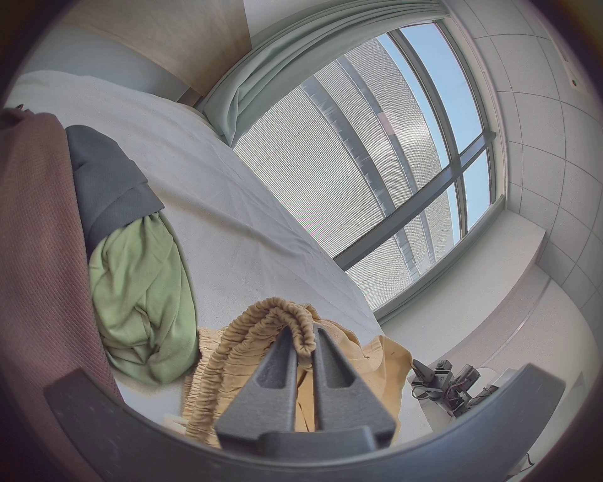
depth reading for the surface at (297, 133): 36.6 inches
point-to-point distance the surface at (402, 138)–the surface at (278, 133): 39.1 inches
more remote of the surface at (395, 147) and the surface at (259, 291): the surface at (395, 147)
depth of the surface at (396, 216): 53.3 inches
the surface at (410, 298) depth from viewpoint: 68.5 inches
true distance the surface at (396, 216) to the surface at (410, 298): 44.9 inches
